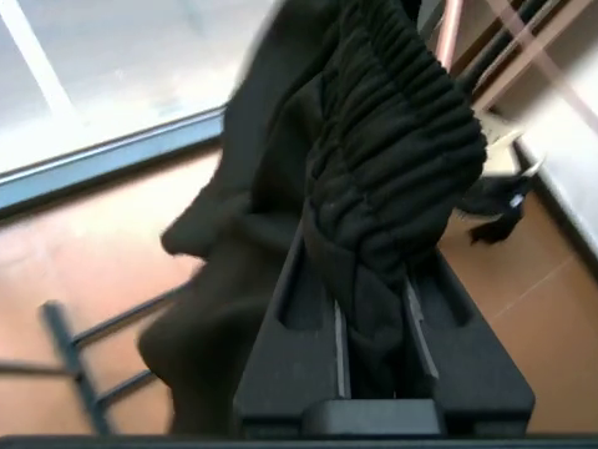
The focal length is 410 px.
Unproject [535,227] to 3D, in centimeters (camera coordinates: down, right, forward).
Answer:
(1.3, 99.2, 162.1)

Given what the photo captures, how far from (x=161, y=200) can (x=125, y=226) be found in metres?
0.123

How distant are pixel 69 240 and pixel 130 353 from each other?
1.146ft

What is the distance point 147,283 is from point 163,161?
1.194ft

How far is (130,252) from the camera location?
1.172 metres

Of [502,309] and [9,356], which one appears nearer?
[9,356]

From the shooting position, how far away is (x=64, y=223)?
3.744 feet

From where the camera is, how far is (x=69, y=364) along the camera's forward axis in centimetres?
105.4

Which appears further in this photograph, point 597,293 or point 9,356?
point 597,293

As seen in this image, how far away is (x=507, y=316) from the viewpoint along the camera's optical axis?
139.9cm

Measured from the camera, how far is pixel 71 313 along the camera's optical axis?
43.58 inches

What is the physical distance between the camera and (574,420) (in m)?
1.280

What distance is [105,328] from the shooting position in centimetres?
110.9

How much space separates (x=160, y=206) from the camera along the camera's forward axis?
3.998 ft

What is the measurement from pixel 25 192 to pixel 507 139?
4.657ft

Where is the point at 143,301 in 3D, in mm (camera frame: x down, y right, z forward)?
(212, -427, 1151)

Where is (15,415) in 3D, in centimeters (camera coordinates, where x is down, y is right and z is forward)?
(46.8, -68.9, 103.1)

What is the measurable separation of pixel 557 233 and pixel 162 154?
1568 millimetres

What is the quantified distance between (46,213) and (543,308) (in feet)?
5.448

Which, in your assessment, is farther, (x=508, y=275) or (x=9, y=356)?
(x=508, y=275)

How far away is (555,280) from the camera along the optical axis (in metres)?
1.496
